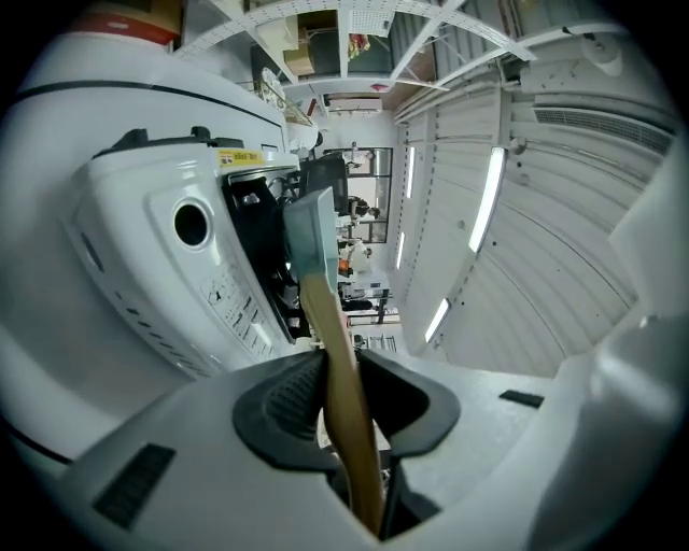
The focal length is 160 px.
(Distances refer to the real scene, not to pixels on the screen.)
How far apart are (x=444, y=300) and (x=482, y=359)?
3.747 feet

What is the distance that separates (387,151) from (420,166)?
4.093ft

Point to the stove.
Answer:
(178, 253)

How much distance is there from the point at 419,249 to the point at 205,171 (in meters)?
4.78

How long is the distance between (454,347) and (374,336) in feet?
7.77

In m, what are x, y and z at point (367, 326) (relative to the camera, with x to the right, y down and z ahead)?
(0.709, 1.641, 4.741)

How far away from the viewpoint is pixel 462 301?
248.5 cm

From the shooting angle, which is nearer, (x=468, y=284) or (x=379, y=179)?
(x=468, y=284)

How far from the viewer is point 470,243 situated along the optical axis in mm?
1750

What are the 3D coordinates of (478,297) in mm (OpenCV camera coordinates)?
(2079, 389, 2081)

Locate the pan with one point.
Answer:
(309, 229)

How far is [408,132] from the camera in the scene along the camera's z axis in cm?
371.1

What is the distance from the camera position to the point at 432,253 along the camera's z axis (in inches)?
141.19

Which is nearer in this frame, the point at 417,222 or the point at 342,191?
the point at 342,191

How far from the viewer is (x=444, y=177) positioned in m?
2.73

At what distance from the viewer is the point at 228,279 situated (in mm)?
106

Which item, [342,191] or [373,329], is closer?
[342,191]

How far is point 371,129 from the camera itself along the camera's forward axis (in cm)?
373.4

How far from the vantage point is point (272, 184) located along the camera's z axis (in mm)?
177

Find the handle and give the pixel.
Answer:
(326, 313)
